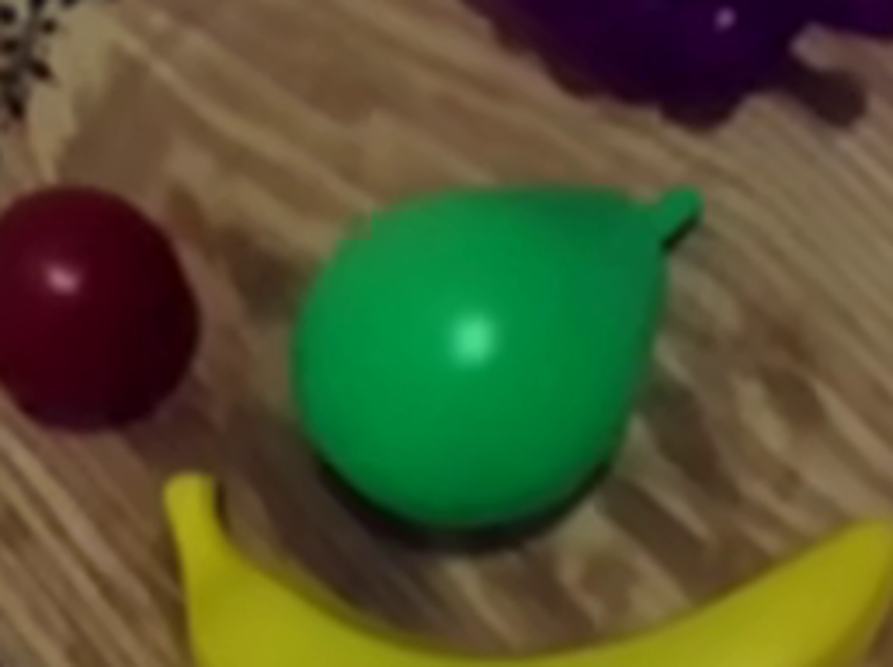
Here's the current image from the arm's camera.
### 0.2 m of clearance, enough for the pear located at column 470, row 356?
(A) Yes
(B) No
(A)

### I'm trying to tell which is farther from the camera, the pear located at column 470, row 356 or the wooden board located at column 220, row 57.
(A) the wooden board
(B) the pear
(A)

